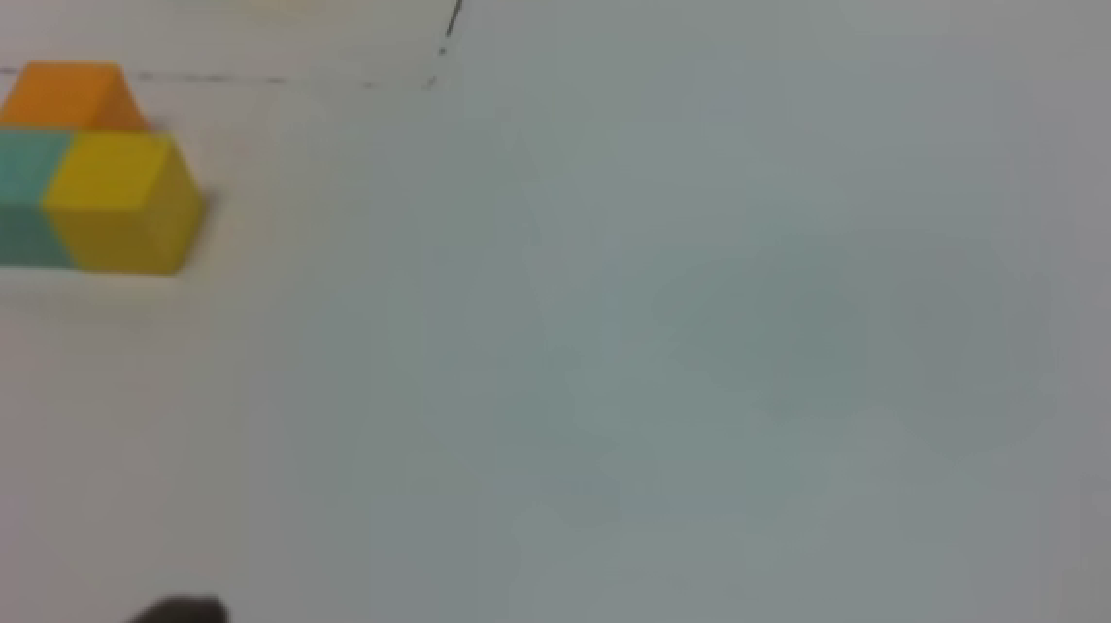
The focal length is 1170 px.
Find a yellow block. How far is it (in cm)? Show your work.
Position in the image: (123, 202)
Opposite edges: (43, 199), (202, 205)
Span in the image = sqrt((202 - 43)^2 + (205 - 199)^2) = 159 px
True span: about 5.5 cm
Depth = focal length * true span / span in the image = 1170 * 5.5 / 159 = 40.5 cm
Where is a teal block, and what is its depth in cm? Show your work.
Position in the image: (32, 154)
Opposite edges: (36, 131), (36, 264)
Span in the image = 264 - 131 = 133 px
True span: about 4.8 cm
Depth = focal length * true span / span in the image = 1170 * 4.8 / 133 = 42.2 cm
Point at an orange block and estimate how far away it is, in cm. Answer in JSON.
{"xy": [59, 96], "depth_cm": 44.0}
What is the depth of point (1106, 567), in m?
0.343
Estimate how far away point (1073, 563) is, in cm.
34.4
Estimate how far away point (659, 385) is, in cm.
38.9
